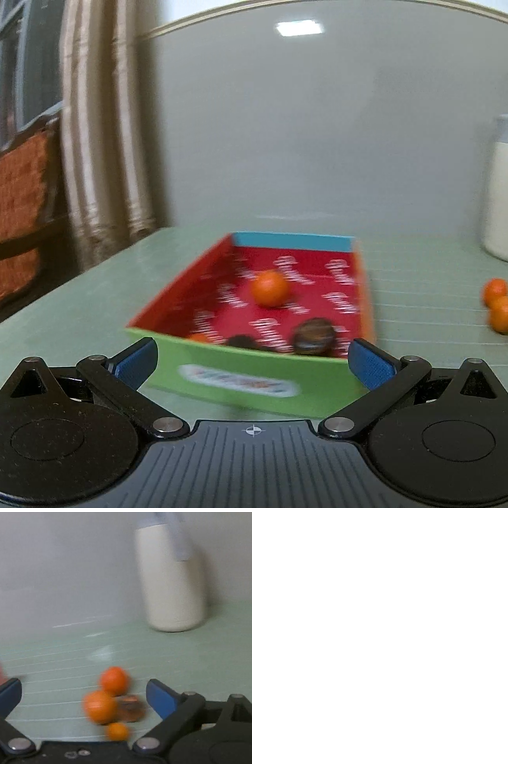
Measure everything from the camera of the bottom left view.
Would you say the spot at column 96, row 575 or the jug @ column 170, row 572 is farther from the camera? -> the spot at column 96, row 575
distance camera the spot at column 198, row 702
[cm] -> about 8.8 cm
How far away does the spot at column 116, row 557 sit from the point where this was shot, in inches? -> about 19.4 in
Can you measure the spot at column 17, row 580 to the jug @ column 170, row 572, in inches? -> about 15.4 in
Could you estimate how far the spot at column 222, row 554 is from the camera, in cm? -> about 48.8 cm
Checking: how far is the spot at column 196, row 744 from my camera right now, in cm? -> about 5.8 cm
